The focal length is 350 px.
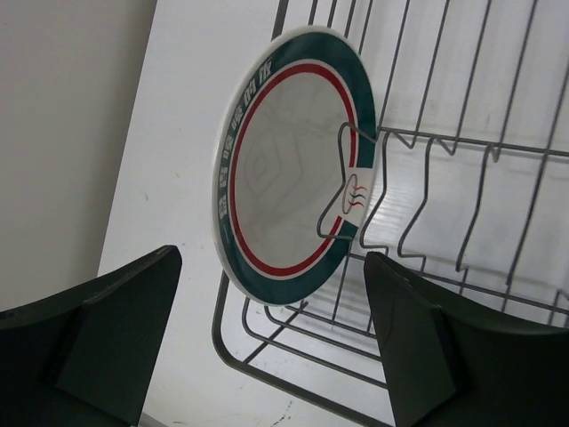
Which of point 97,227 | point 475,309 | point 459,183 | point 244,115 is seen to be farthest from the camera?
point 97,227

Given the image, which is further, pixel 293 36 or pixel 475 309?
pixel 293 36

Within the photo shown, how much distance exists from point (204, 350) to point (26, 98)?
0.300 meters

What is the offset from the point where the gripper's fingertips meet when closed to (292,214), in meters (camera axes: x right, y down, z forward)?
(0.012, -0.018, 0.098)

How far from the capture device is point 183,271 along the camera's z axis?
380mm

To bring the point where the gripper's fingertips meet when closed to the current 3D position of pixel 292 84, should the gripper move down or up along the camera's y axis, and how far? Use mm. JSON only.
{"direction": "up", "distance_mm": 97}

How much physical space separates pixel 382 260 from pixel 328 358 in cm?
22.8

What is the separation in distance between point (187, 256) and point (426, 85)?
0.942ft

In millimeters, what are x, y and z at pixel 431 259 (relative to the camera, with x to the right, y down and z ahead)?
(125, 36, 294)

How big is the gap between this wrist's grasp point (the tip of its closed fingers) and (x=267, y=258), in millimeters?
82

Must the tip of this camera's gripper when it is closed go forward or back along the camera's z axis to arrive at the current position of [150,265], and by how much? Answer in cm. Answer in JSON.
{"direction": "back", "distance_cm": 2.8}

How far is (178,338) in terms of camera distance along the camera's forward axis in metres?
0.381

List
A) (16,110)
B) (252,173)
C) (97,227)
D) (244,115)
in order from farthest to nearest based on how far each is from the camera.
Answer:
(97,227)
(16,110)
(252,173)
(244,115)

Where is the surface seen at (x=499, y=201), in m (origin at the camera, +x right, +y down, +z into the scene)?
(0.172, -0.012, 0.278)

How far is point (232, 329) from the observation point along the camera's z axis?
1.176 ft

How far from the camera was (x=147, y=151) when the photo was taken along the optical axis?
400 millimetres

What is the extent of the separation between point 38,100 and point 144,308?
319 mm

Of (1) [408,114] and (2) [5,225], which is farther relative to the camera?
(2) [5,225]

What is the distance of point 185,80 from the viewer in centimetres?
38.4

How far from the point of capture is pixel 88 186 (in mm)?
405

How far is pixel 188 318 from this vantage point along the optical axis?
1.236 ft

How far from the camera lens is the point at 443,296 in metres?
0.092

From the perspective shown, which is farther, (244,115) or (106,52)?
(106,52)

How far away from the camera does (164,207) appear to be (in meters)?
0.391

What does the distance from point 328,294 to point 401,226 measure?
91 mm

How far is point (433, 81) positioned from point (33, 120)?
1.216 feet

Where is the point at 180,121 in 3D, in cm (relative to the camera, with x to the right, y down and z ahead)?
(-11.4, -10.5, 38.5)
